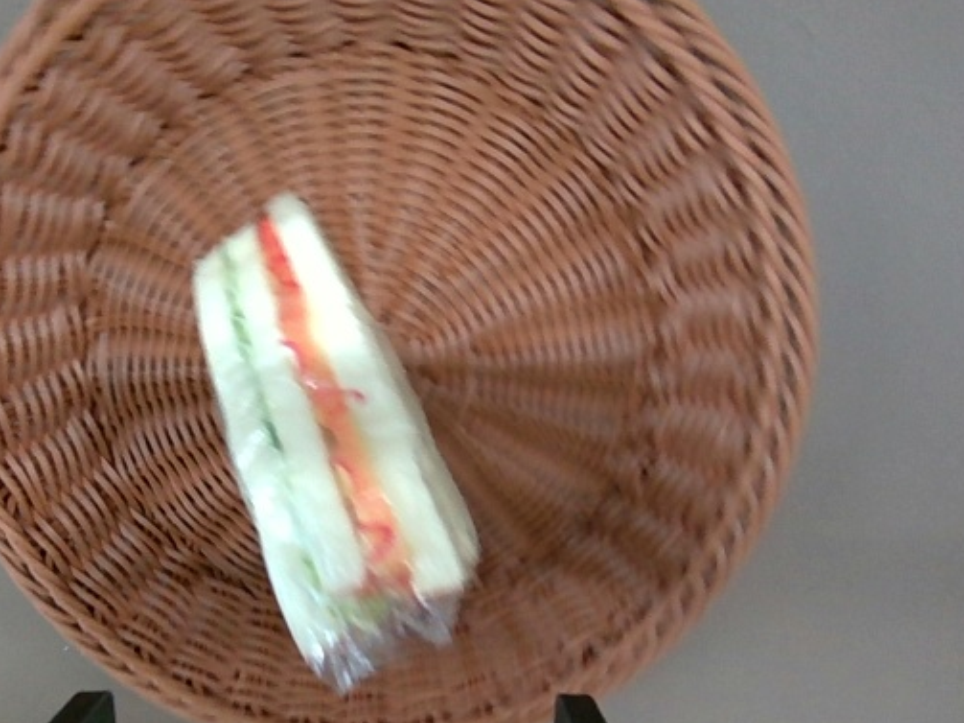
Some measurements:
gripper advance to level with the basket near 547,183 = 0.130 metres
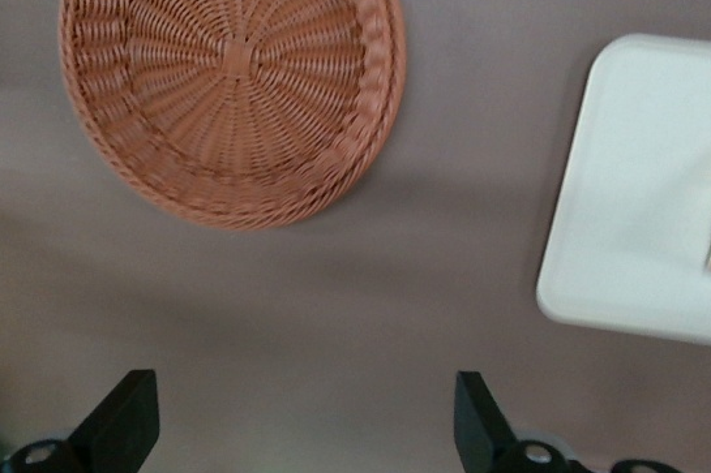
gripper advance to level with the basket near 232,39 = 0.322 metres
